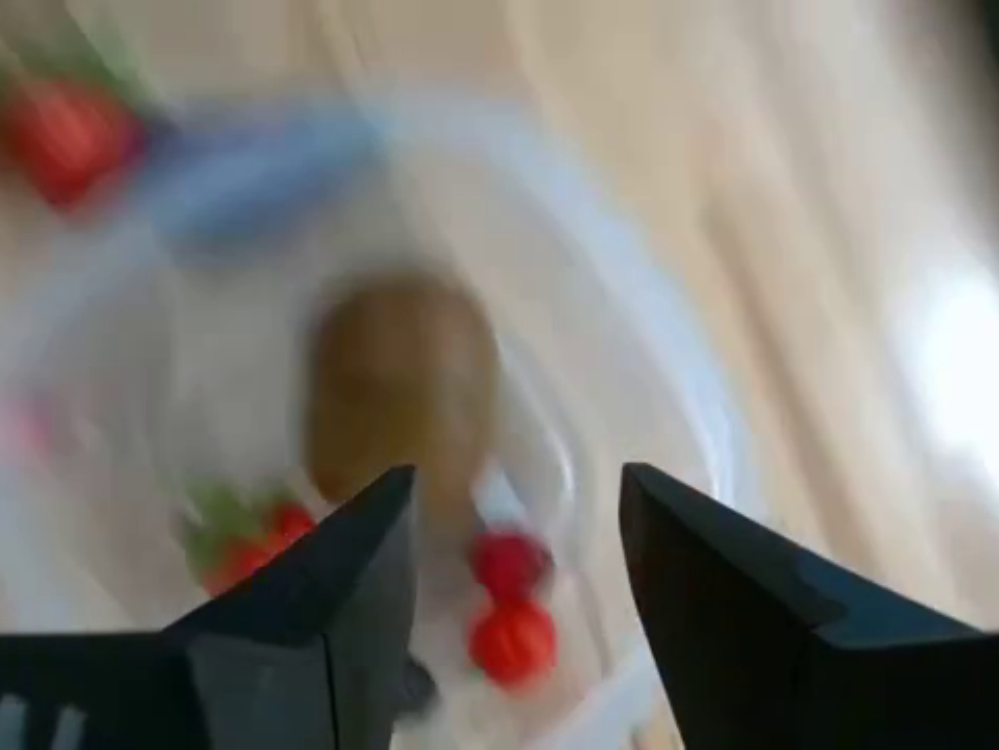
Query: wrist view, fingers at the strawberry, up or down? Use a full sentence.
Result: Seen from the hand camera, aiming at the strawberry calls for a shift down.
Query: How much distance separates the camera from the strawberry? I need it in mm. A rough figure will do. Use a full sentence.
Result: Measured from the camera, the strawberry is 195mm away.
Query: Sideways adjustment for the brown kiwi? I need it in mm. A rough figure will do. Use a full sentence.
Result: The left-right offset of the brown kiwi with respect to the end effector is 28mm left.
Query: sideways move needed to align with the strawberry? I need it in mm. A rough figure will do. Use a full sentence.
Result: The lateral offset of the strawberry from the gripper fingertips is 72mm left.
